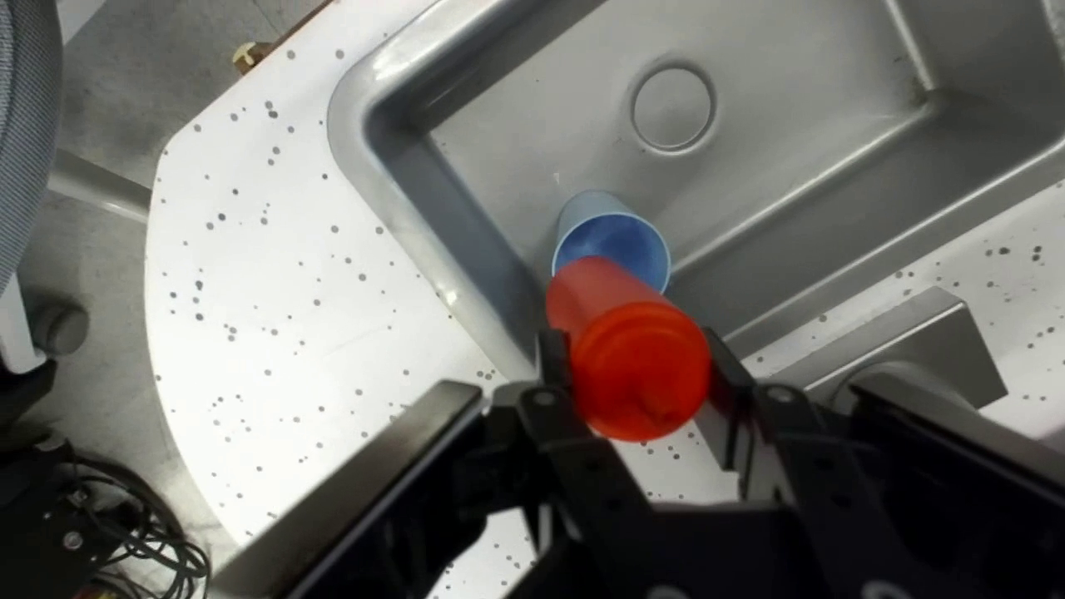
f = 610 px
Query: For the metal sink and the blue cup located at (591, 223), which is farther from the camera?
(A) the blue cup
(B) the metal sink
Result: B
